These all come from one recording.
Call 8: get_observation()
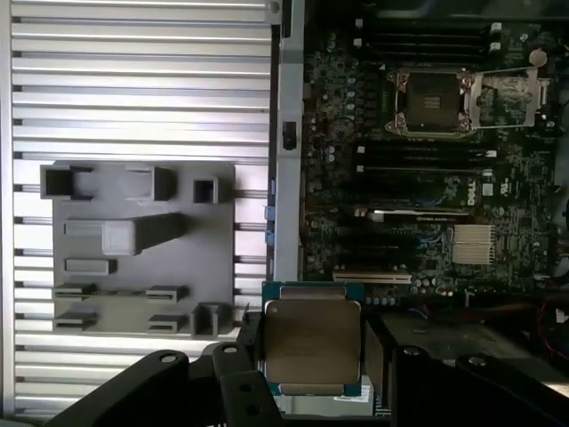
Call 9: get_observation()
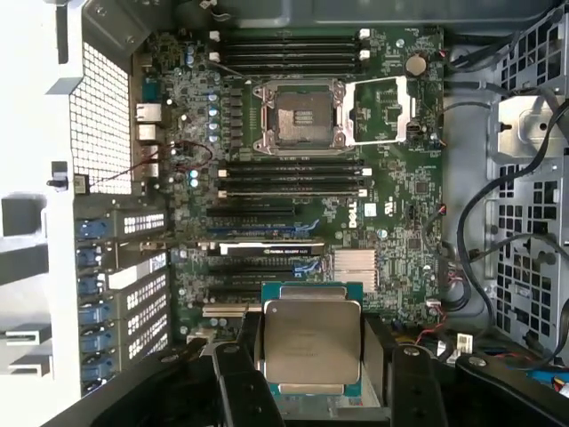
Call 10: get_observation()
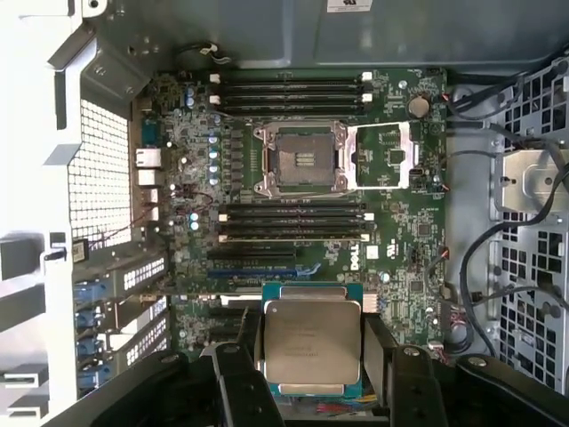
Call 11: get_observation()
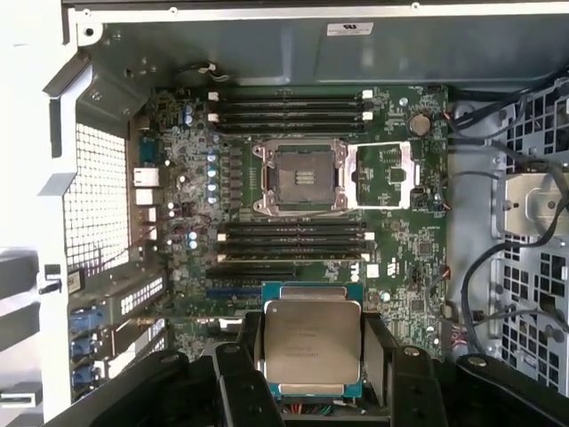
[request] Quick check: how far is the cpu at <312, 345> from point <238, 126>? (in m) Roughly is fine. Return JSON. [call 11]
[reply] {"result_m": 0.25}
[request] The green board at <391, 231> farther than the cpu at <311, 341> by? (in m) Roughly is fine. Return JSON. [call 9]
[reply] {"result_m": 0.21}
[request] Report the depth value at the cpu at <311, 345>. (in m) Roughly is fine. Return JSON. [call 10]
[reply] {"result_m": 0.16}
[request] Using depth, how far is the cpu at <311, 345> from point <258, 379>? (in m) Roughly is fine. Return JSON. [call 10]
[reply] {"result_m": 0.07}
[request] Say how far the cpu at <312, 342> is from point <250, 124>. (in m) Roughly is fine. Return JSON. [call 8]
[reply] {"result_m": 0.31}
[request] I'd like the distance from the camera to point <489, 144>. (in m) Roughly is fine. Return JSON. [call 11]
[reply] {"result_m": 0.36}
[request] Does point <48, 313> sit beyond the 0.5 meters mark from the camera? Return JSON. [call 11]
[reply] {"result": false}
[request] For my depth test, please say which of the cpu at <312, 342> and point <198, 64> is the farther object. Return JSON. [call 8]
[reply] {"result": "point <198, 64>"}
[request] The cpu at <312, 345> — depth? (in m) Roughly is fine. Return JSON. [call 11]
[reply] {"result_m": 0.16}
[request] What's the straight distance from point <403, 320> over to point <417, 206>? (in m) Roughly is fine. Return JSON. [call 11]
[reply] {"result_m": 0.12}
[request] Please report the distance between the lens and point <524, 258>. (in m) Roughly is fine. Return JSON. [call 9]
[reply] {"result_m": 0.33}
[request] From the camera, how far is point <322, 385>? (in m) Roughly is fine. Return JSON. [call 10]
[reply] {"result_m": 0.16}
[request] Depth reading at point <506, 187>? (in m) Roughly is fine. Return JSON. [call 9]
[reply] {"result_m": 0.36}
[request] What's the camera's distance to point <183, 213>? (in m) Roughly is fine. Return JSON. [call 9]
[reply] {"result_m": 0.37}
